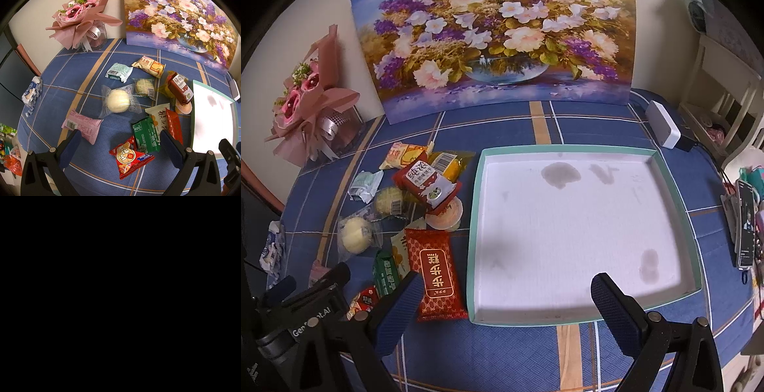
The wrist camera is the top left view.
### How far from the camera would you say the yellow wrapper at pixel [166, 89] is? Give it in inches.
Around 8.8 inches

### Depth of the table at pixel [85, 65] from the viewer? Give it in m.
Around 0.345 metres

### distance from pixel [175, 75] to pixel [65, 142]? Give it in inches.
Around 9.5 inches

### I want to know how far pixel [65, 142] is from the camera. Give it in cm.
Around 7.3 centimetres

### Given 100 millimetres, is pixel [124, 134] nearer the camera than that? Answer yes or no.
No

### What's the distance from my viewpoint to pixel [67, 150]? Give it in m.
Around 0.067 metres

